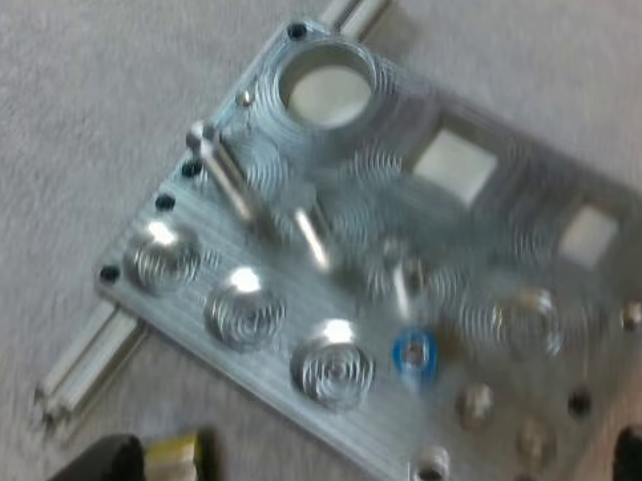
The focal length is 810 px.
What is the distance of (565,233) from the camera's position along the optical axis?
375 mm

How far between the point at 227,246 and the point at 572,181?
16.7 cm

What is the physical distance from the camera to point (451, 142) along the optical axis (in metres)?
0.396

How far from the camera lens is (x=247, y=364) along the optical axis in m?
0.379

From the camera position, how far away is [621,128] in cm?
43.8

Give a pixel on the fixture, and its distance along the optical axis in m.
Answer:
[431,230], 0.386 m

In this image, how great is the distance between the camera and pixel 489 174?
15.35 inches

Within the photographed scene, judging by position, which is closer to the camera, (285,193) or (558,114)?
(285,193)

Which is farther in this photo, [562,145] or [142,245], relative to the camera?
[562,145]

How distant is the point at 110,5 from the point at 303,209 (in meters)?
0.208

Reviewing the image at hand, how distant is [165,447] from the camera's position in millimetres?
393

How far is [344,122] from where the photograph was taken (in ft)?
1.343

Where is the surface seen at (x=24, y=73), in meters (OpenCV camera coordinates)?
(-0.180, -0.101, 0.501)

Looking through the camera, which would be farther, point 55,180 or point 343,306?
point 55,180

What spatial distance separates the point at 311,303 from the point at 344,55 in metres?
0.131

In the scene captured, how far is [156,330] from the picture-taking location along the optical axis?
1.295 ft

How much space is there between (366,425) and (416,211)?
0.105m

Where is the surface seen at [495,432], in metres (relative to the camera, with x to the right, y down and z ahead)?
(0.076, 0.084, 0.352)
